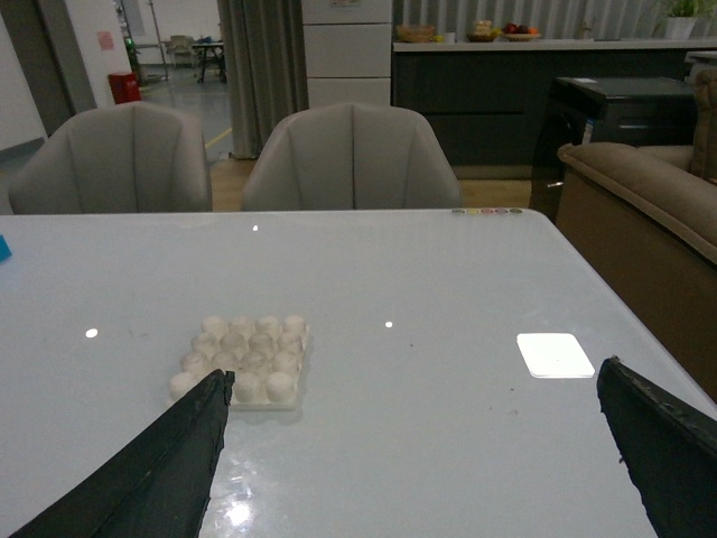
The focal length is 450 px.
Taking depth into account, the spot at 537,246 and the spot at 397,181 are 370 mm apart.
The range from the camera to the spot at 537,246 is 757 mm.
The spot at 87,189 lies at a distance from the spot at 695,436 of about 1206 mm.
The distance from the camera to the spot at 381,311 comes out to 593 mm.
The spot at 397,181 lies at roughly 1009 mm from the camera.
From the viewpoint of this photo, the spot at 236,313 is 588 mm away.
